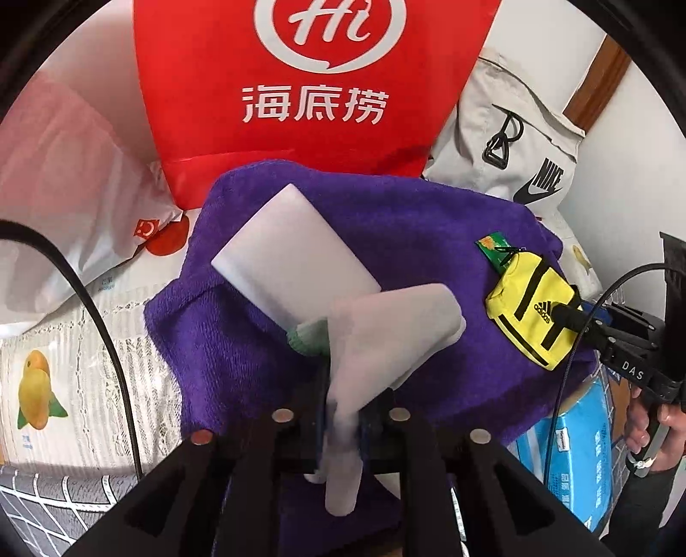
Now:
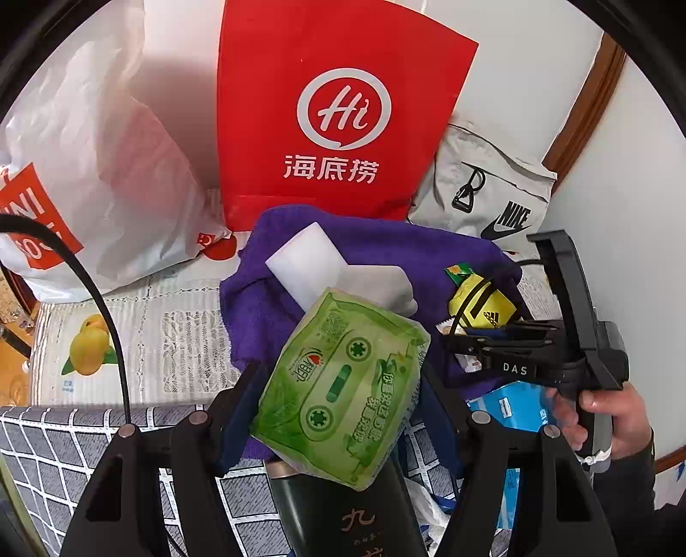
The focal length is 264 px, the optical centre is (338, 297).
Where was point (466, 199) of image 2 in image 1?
[500, 152]
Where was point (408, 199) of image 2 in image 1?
[428, 148]
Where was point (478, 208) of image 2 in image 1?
[514, 164]
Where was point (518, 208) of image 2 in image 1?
[553, 167]
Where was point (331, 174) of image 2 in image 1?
[316, 111]
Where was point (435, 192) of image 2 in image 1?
[459, 141]
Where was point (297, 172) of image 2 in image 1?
[263, 113]
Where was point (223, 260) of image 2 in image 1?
[171, 254]
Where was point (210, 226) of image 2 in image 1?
[153, 207]
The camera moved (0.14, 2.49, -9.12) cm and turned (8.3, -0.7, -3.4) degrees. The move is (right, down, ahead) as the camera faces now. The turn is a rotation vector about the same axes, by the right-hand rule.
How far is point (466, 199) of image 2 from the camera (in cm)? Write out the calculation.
Same point in image 1: (500, 152)
Lens distortion: too large to triangulate
Depth: about 30.8 cm
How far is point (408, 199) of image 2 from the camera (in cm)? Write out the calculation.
Same point in image 1: (428, 148)
Lens distortion: too large to triangulate
Depth: about 29.9 cm
